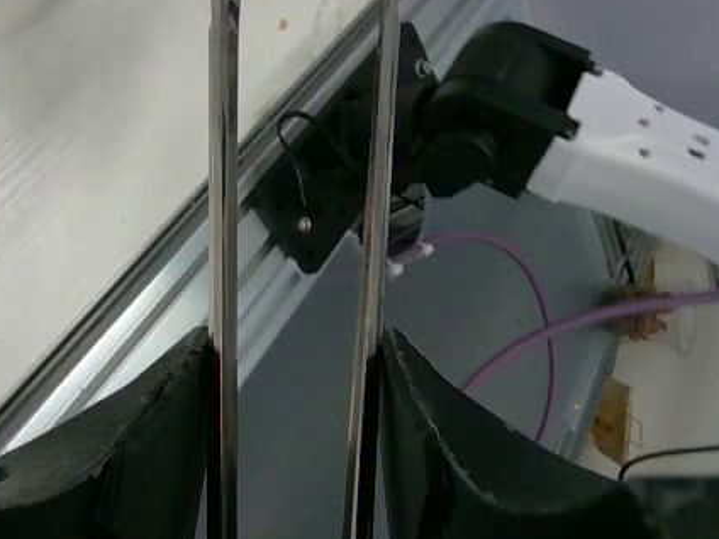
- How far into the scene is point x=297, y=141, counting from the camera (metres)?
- Depth: 0.399m.
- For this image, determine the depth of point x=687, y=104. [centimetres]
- Approximately 63.7cm.
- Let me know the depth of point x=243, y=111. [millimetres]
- Looks like 377mm.
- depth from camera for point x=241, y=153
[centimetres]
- 37.9cm or so.
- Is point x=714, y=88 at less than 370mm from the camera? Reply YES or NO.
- NO
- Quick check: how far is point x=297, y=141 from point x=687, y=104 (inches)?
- Just about 17.2in.
